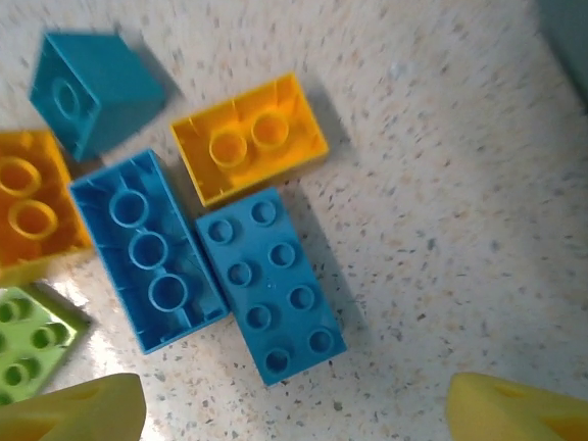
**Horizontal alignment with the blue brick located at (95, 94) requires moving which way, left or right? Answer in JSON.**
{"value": "left"}

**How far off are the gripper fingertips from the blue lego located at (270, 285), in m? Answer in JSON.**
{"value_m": 0.05}

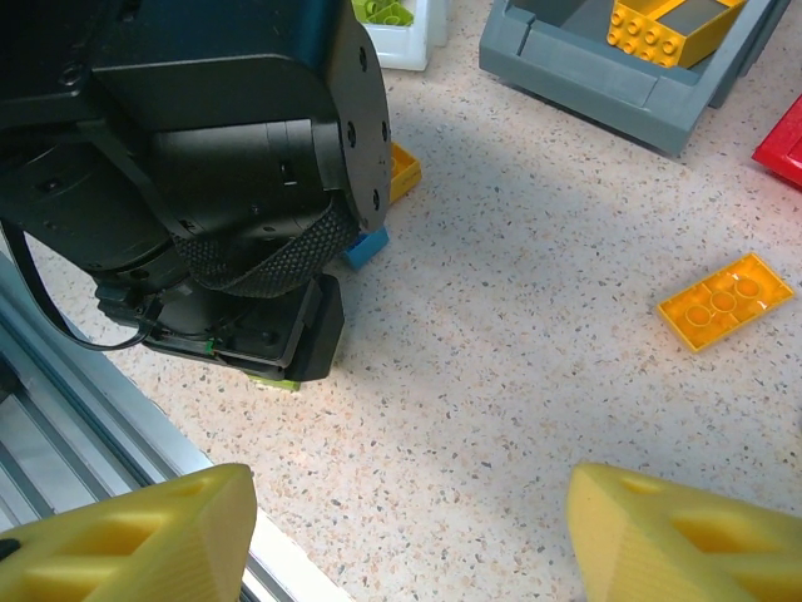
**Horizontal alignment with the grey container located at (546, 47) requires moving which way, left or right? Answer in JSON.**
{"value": "right"}

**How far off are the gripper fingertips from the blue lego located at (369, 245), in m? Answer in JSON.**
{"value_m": 0.24}

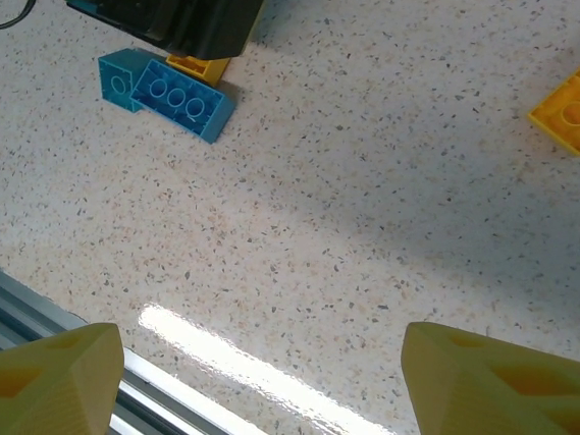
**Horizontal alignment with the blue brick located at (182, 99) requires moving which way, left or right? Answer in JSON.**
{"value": "left"}

